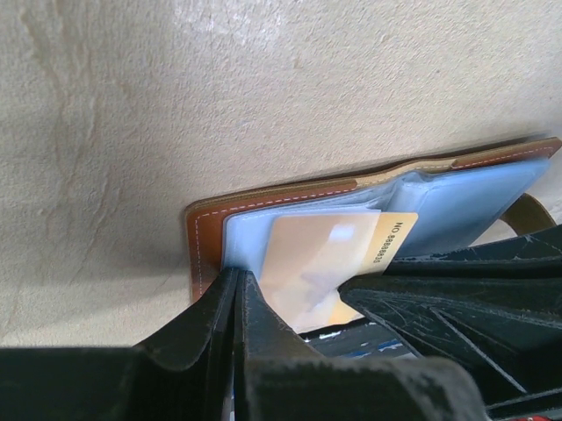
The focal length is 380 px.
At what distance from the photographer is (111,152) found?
3.46 inches

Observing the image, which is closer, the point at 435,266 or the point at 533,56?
the point at 533,56

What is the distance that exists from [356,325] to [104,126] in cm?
24.1

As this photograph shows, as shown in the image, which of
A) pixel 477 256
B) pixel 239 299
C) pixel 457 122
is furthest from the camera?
pixel 477 256

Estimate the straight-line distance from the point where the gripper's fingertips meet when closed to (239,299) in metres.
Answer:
0.040

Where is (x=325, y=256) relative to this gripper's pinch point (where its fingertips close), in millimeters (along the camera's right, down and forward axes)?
(35, -8, 1)

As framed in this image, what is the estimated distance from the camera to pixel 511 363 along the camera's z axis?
15.0cm

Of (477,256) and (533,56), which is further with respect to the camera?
(477,256)

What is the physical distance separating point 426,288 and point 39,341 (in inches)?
5.97

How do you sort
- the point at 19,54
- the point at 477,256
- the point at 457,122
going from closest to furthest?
1. the point at 19,54
2. the point at 457,122
3. the point at 477,256

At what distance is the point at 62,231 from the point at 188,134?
0.045m

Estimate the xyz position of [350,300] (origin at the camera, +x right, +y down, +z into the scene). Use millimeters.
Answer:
(30, 39, 167)

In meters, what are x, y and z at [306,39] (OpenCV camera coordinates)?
(0.006, -0.039, 0.087)

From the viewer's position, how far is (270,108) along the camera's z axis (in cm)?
9.8

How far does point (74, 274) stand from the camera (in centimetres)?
11.6

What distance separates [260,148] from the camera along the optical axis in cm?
10.7

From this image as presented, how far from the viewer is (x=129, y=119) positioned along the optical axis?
0.084m

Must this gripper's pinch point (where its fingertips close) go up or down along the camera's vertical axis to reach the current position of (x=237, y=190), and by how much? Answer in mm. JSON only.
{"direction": "up", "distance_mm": 32}

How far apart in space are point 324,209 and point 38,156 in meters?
0.085

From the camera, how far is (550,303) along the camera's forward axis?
0.133 m

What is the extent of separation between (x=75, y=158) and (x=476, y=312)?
145mm

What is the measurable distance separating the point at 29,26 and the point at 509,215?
0.684ft

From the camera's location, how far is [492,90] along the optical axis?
5.12 inches

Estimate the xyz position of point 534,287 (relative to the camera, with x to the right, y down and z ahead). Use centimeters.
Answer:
(9.0, 2.7, 13.9)

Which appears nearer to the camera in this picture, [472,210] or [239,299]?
[239,299]

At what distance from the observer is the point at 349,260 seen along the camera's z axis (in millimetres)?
154

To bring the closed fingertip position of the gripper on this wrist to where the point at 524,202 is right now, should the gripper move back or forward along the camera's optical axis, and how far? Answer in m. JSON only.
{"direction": "forward", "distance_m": 0.044}
